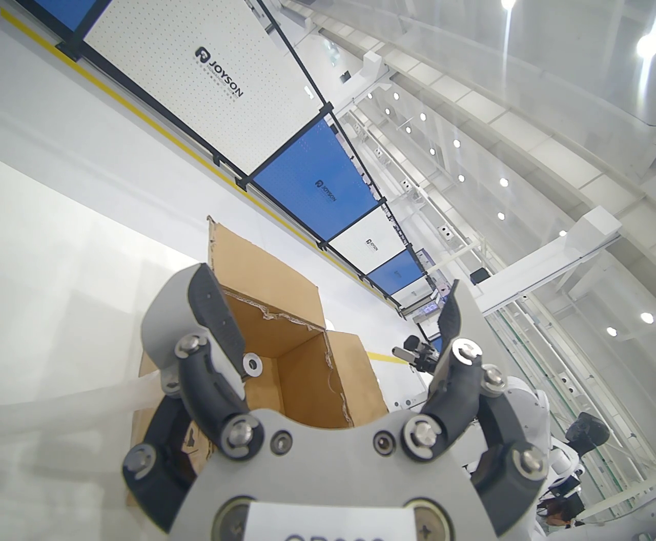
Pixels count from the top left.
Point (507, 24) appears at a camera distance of three hundred forty-eight centimetres.
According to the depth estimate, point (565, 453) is one hundred twenty-one centimetres from the camera.
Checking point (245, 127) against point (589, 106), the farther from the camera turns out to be point (589, 106).
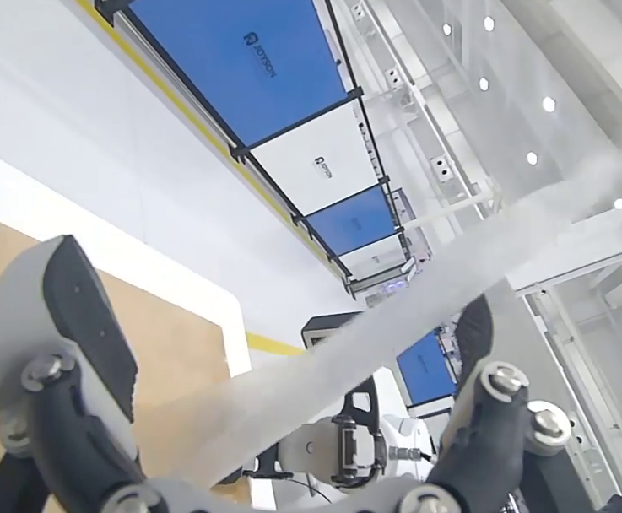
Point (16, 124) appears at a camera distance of one hundred seventeen centimetres.
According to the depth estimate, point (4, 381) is eight centimetres from the camera.
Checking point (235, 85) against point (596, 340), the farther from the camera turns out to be point (596, 340).
